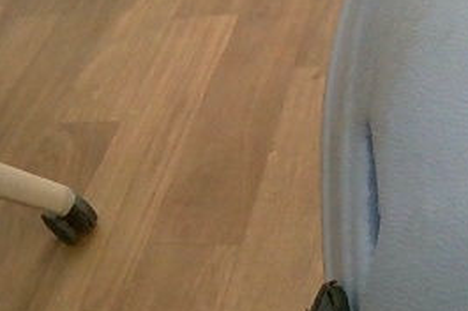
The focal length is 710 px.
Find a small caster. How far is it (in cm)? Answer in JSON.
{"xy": [73, 225], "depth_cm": 79.1}
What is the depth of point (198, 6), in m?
1.098
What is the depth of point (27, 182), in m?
0.738
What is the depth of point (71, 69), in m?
1.055
